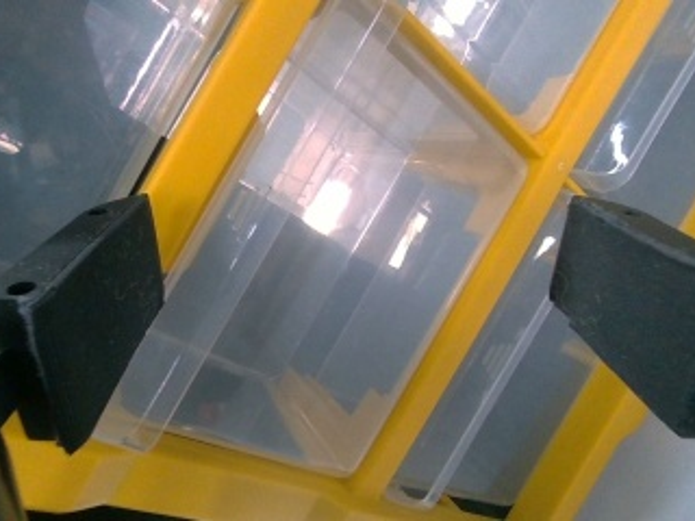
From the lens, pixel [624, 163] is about 0.152 meters away.
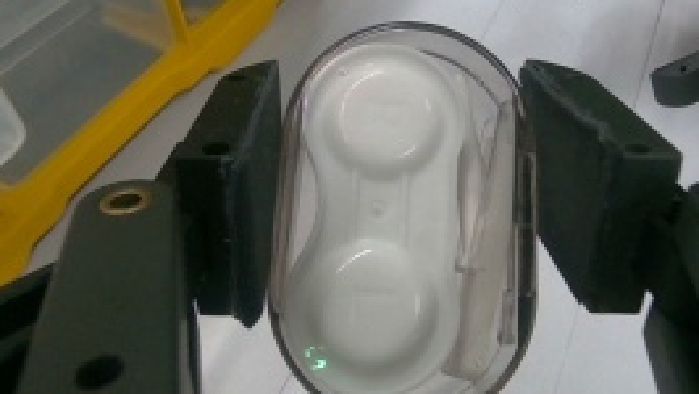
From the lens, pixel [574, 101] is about 0.091 meters away.
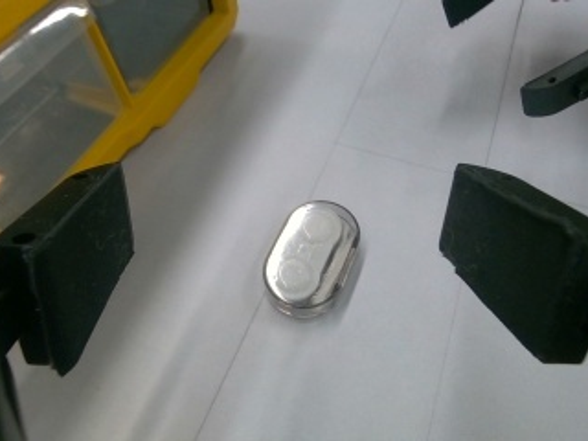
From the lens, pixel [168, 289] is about 0.214 meters away.
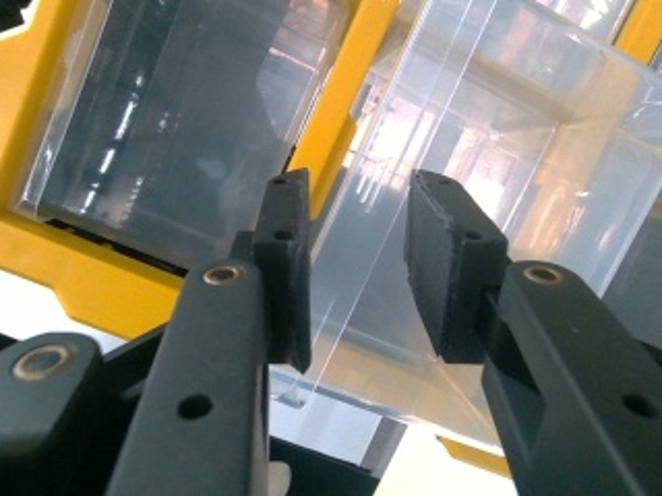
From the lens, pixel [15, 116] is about 0.137 meters away.
